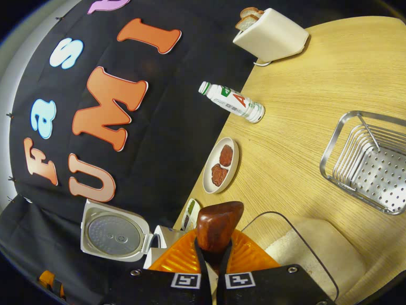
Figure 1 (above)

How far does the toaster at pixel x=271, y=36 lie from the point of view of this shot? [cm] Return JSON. {"result_cm": 30.5}
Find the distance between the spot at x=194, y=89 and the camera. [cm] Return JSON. {"result_cm": 70.0}
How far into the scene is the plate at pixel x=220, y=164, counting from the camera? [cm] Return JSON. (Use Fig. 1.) {"result_cm": 56.8}
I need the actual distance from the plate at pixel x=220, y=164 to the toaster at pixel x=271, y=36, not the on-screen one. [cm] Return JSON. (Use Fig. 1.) {"result_cm": 47.2}
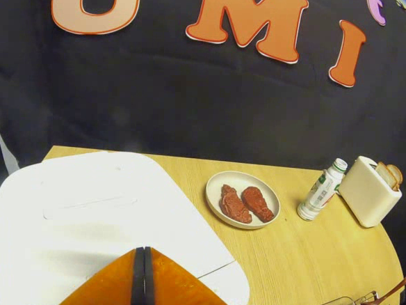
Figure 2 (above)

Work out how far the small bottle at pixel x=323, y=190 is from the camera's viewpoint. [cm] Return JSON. {"result_cm": 48.4}
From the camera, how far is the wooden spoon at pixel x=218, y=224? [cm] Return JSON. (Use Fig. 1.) {"result_cm": 9.6}
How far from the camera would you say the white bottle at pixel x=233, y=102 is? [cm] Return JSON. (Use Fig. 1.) {"result_cm": 40.9}
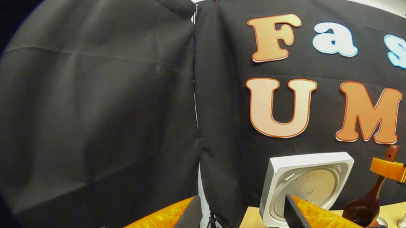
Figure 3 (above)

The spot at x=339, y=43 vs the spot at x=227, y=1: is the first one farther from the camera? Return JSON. {"result": false}
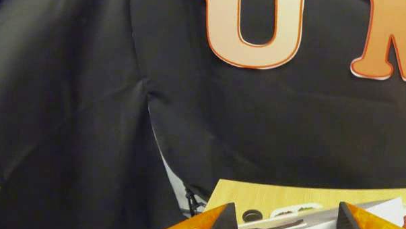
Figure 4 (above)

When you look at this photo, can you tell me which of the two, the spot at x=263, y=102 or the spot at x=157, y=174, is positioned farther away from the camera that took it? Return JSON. {"result": "spot at x=157, y=174"}
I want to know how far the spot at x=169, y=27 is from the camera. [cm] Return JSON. {"result_cm": 63.4}
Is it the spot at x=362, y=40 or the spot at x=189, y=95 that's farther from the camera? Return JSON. {"result": "spot at x=189, y=95"}
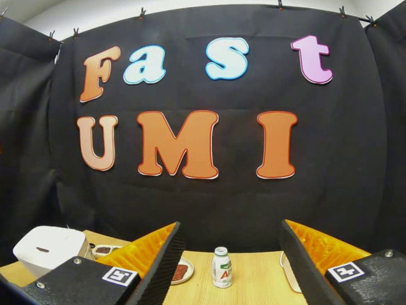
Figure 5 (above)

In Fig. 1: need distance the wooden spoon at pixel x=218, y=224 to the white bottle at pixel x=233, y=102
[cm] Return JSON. {"result_cm": 37.4}
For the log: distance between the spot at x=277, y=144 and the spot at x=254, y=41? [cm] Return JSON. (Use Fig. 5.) {"result_cm": 53.4}
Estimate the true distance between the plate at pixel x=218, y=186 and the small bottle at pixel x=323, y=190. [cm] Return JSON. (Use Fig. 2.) {"result_cm": 27.1}
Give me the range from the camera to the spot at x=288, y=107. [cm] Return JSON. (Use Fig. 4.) {"result_cm": 54.4}
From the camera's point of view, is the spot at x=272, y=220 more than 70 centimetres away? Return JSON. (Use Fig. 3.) {"result": false}
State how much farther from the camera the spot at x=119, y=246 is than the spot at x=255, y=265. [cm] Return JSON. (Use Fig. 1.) {"result_cm": 34.1}
